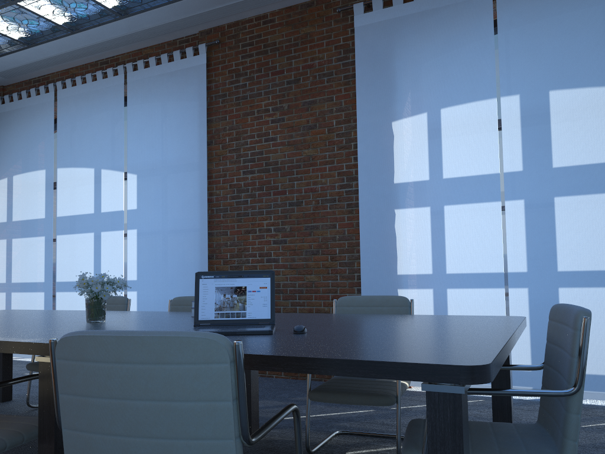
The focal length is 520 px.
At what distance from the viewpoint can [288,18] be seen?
5.68 meters

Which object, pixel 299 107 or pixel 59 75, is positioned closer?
pixel 299 107

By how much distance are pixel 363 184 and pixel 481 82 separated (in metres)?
1.40

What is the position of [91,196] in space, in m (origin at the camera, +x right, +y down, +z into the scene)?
(-2.72, -0.66, 6.76)

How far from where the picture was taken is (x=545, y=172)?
4427mm

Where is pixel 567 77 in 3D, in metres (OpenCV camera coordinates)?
(2.22, -1.42, 4.39)

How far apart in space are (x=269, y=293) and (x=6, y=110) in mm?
6894

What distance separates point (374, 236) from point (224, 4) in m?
2.99

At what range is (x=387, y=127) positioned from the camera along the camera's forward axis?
16.6 ft

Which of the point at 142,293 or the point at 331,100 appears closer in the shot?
the point at 331,100

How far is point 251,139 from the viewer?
19.1 ft

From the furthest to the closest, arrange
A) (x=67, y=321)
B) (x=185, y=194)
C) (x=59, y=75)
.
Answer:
(x=59, y=75) → (x=185, y=194) → (x=67, y=321)

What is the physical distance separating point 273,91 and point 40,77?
3898 millimetres

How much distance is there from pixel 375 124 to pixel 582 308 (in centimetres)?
354

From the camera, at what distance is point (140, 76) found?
21.3 feet

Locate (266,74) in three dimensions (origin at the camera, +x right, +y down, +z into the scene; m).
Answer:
(-0.39, -1.91, 5.77)

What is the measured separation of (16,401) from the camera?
4.68 metres

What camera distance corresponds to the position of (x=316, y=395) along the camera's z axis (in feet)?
9.84

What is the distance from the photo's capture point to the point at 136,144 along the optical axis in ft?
21.2

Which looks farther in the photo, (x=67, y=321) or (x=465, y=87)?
(x=465, y=87)

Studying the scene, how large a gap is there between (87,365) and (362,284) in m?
3.91

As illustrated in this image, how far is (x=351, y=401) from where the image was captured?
9.57 feet

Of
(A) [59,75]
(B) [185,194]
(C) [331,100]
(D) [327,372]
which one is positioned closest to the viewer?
(D) [327,372]
